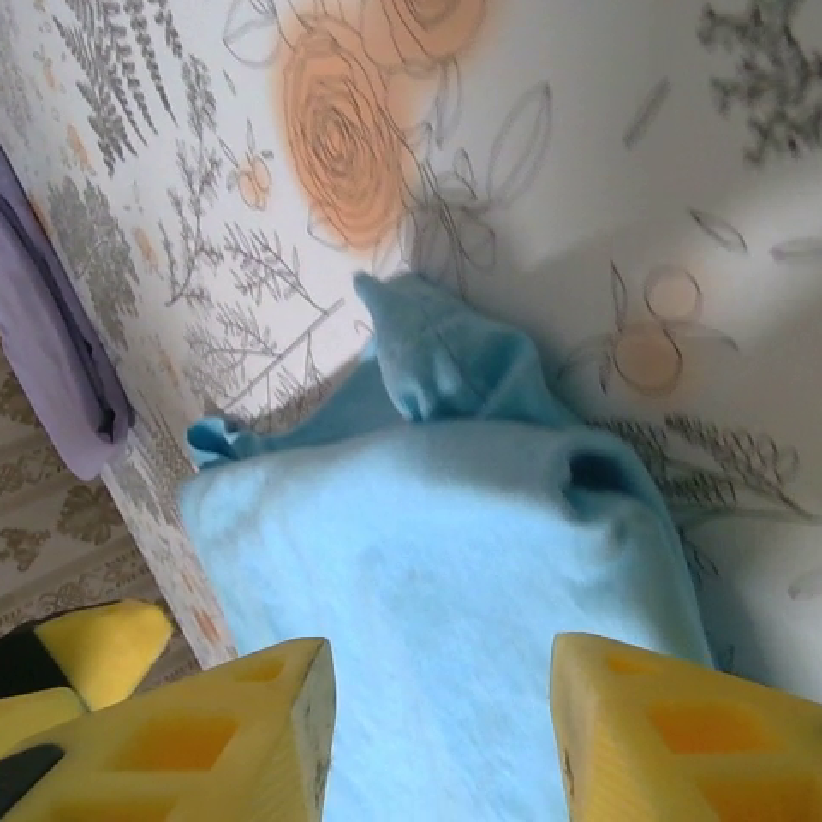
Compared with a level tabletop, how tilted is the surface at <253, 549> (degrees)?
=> approx. 3°
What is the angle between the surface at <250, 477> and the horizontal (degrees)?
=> approx. 27°
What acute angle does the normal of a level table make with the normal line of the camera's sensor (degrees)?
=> approx. 60°
